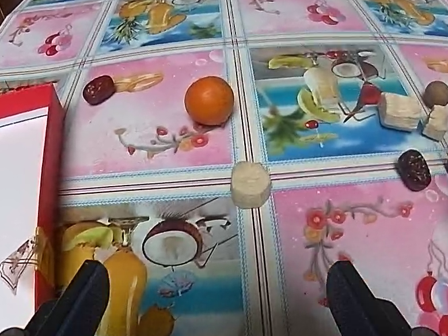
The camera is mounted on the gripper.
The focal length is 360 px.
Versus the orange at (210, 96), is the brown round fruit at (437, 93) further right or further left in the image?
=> right
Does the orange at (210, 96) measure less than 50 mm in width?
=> yes
